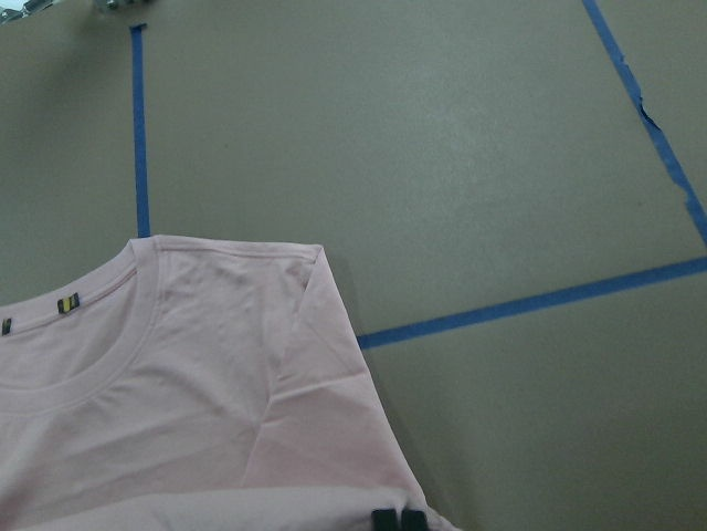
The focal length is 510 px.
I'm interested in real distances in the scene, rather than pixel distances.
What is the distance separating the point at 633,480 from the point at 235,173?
344mm

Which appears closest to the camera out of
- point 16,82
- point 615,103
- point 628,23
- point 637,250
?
point 637,250

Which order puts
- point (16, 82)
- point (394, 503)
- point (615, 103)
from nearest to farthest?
1. point (394, 503)
2. point (615, 103)
3. point (16, 82)

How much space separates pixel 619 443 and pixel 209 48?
44.7 cm

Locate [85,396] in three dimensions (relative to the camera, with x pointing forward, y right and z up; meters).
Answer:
(0.352, -0.186, -0.092)

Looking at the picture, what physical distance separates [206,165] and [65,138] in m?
0.136

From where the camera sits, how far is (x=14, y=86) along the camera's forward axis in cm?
47.4

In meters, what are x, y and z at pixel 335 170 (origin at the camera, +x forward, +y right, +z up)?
(0.399, -0.015, 0.072)

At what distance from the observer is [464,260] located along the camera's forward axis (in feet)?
1.178

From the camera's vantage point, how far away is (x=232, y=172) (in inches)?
16.13

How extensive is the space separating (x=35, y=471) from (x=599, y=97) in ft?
1.592

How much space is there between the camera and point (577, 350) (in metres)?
0.328

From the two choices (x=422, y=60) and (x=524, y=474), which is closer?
(x=524, y=474)

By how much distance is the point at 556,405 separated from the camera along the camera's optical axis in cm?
31.7

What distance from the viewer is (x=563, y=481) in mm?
301

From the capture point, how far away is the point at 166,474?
327 millimetres

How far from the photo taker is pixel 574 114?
1.288 feet

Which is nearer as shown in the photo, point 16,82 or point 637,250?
point 637,250

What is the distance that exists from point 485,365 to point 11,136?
1.460 feet

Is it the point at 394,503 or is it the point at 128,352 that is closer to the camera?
the point at 394,503

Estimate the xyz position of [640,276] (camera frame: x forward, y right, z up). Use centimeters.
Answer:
(34.0, 19.0, -0.8)

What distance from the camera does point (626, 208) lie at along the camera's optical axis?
1.179 feet

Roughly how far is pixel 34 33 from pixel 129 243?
27.3 cm
